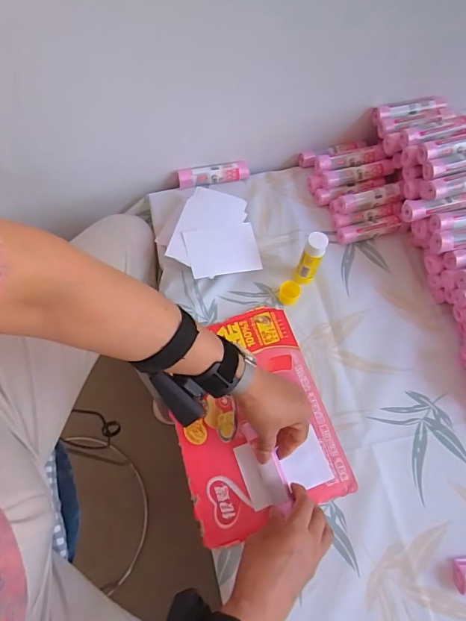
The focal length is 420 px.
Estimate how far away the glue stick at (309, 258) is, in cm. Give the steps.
Edge pixels: (321, 232), (301, 285)
Real size ≈ 8.2 cm
Size in pixels = √((321 − 301)² + (285 − 232)²) = 57 px
Depth = focal length × real size ÷ size in pixels = 420 × 8.2 ÷ 57 = 60.4 cm
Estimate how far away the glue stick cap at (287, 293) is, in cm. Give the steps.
Edge pixels: (289, 280), (289, 306)
Real size ≈ 3.9 cm
Size in pixels = 306 − 280 = 26 px
Depth = focal length × real size ÷ size in pixels = 420 × 3.9 ÷ 26 = 63.0 cm
